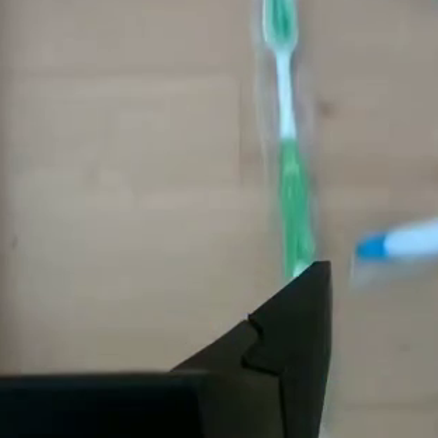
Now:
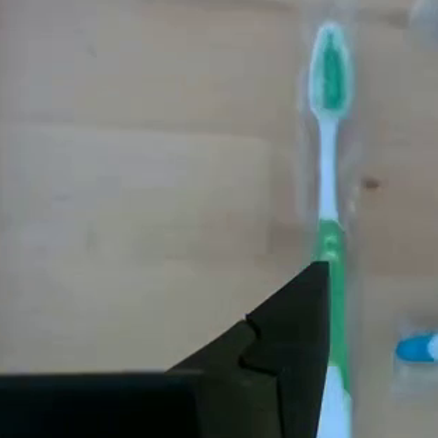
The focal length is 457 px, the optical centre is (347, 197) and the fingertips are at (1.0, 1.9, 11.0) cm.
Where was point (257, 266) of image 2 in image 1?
[229, 187]
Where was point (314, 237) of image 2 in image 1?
[276, 159]
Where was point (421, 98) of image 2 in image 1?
[361, 31]
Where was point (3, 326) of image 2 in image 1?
[26, 256]
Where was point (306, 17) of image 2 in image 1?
out of view
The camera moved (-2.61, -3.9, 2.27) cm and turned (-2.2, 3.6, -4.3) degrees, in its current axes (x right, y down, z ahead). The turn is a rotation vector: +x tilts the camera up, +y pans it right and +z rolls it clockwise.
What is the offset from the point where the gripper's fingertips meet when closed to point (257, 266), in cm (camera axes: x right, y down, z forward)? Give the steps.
Match in image 1: (229, 187)
Lens distortion: small
With the camera's turn undone = (229, 187) rotated by (2.2, -3.6, 4.3) degrees = (199, 159)
Parallax in y = 159 − 266 = -107 px
Pixels from centre = 159 − 197 = -38 px
Depth = (focal length × move down − pixels from centre × move ahead) ÷ parallax = (457 × (-3.9) − (-38) × 2.27) ÷ (-107) = (-1782.3 − (-86.26)) ÷ (-107) = -1696.04 ÷ (-107) = 15.9 cm
Right of the camera = (x − centre x) × depth ÷ focal length = (257 − 347) × 15.9 ÷ 457 = -3.1 cm
Down from the camera = (y − centre y) × depth ÷ focal length = (266 − 197) × 15.9 ÷ 457 = 2.4 cm
From the fingertips = (right, down, depth) − fingertips = (-3.1, 2.4, 15.9) − (1.0, 1.9, 11.0) = (-4.1, 0.5, 4.9) cm
Between the fingers? no
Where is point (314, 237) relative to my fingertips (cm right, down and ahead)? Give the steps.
Match in image 1: (276, 159)
Lens distortion: small
With the camera's turn undone = (276, 159) rotated by (2.2, -3.6, 4.3) degrees = (250, 134)
Parallax in y = 134 − 237 = -103 px
Pixels from centre = 134 − 197 = -63 px
Depth = (focal length × move down − pixels from centre × move ahead) ÷ parallax = (457 × (-3.9) − (-63) × 2.27) ÷ (-103) = (-1782.3 − (-143.01)) ÷ (-103) = -1639.29 ÷ (-103) = 15.9 cm
Right of the camera = (x − centre x) × depth ÷ focal length = (314 − 347) × 15.9 ÷ 457 = -1.1 cm
Down from the camera = (y − centre y) × depth ÷ focal length = (237 − 197) × 15.9 ÷ 457 = 1.4 cm
From the fingertips = (right, down, depth) − fingertips = (-1.1, 1.4, 15.9) − (1.0, 1.9, 11.0) = (-2.1, -0.5, 4.9) cm
Between the fingers? no
